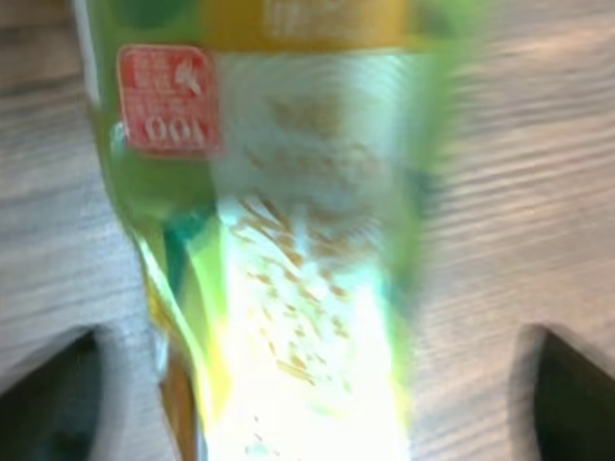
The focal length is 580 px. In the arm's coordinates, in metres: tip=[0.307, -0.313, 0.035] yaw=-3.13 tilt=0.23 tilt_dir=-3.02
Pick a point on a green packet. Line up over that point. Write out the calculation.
Green packet: pixel (305, 239)
Going straight down, the gripper lands at: (301, 356)
Offset right in the image ≈ 0.000 m
Offset up in the image ≈ 0.024 m
Image right, in the arm's axes = (cos(yaw), sin(yaw)) = (cos(-3.13), sin(-3.13)) = (-1.000, -0.012)
Image up, in the arm's axes = (-sin(yaw), cos(yaw)) = (0.012, -1.000)
Move = offset right * image right + offset up * image up = 0.000 * (-1.000, -0.012) + 0.024 * (0.012, -1.000) = (0.000, -0.024) m
Target = tip + move = (0.307, -0.313) + (0.000, -0.024) = (0.307, -0.337) m
Distance to move = sqrt(0.000^2 + (-0.024)^2) = 0.024 m
Lined up already (within 0.02 m)? 0.024 >= 0.02, so no
